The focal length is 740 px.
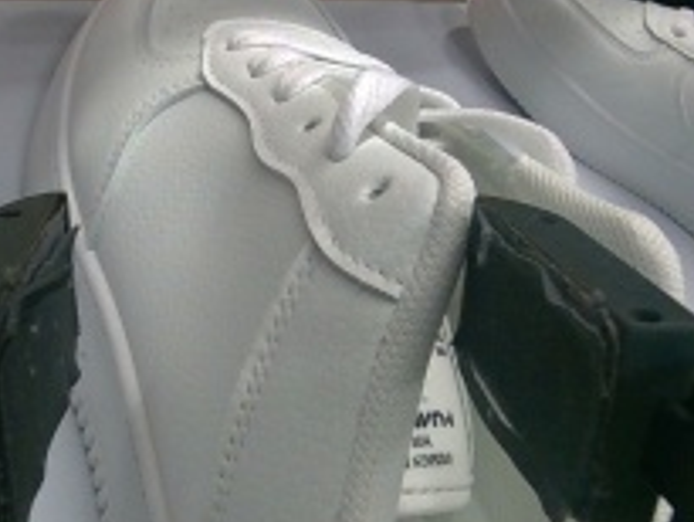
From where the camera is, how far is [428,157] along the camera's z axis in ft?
0.338

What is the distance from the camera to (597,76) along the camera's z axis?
39.1cm

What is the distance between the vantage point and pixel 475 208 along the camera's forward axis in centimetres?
10.3

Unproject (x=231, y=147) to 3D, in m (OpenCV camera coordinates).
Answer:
(-0.023, -0.023, 0.145)

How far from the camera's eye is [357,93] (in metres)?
0.113

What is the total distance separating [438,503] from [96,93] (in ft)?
0.410

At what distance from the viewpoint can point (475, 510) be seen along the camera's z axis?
16.9 cm

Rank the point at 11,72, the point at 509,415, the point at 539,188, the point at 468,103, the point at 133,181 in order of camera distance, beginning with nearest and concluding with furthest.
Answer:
the point at 509,415, the point at 539,188, the point at 133,181, the point at 11,72, the point at 468,103

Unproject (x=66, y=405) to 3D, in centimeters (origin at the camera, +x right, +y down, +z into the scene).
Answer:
(-3.8, 1.9, 9.4)

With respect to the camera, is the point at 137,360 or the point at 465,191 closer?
the point at 465,191

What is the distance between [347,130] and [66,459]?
105 millimetres

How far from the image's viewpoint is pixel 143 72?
0.575 feet

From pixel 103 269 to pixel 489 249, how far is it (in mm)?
89

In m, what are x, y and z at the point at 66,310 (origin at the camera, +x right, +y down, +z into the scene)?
(-0.037, 0.007, 0.094)

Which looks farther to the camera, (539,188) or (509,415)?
(539,188)

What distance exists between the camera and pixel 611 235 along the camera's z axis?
4.60 inches

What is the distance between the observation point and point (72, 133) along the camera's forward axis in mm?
177

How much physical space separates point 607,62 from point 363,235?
1.081ft

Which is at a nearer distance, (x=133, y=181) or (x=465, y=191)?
(x=465, y=191)

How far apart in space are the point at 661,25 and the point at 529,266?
349 millimetres

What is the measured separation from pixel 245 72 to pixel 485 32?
0.280 m

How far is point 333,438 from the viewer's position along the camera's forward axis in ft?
0.340

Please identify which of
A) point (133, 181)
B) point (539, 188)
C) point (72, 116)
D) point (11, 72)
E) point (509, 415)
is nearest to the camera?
point (509, 415)
